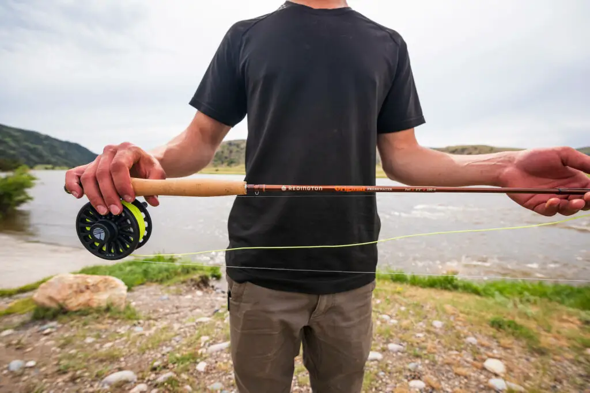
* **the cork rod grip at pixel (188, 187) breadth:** 25 mm
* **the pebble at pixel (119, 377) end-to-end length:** 104 mm
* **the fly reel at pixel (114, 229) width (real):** 105 mm
